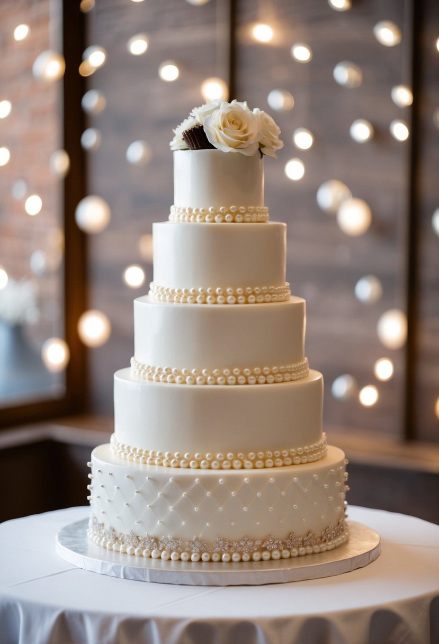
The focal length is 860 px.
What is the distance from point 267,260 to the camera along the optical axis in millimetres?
2320

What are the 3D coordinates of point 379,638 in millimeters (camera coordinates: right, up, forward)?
(357, -707, 1918)

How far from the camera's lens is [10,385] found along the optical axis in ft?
14.5

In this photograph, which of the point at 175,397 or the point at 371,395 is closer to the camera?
the point at 175,397

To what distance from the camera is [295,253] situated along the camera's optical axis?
400 cm

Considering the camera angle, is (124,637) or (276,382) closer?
(124,637)

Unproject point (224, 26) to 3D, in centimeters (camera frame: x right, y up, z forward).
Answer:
(3, 141, 410)

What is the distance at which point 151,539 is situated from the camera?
7.12ft

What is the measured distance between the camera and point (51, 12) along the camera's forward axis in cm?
448

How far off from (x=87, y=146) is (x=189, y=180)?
2.41 metres

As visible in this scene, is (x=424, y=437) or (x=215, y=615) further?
(x=424, y=437)

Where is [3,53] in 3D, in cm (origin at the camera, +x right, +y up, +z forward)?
(-107, 133, 424)

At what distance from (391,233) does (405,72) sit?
0.68m

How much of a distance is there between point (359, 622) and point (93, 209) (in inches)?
117

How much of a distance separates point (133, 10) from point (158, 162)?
2.57ft

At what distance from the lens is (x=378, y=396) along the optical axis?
12.6 feet

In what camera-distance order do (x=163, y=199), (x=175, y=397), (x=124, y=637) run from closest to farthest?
(x=124, y=637)
(x=175, y=397)
(x=163, y=199)

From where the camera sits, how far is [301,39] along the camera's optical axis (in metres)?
3.92

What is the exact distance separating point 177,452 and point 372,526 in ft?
2.45

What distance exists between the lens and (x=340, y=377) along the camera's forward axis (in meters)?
3.91

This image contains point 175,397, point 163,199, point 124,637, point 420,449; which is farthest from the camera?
point 163,199

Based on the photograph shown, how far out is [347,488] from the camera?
95.3 inches

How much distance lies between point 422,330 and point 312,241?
0.65m
